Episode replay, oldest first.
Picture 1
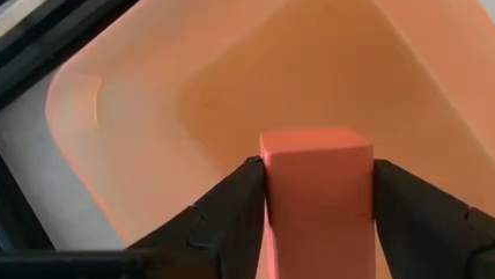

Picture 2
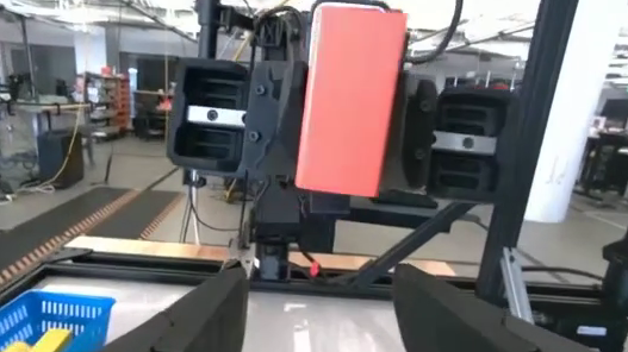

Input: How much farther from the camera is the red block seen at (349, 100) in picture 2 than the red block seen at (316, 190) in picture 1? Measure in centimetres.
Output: 4.3 centimeters
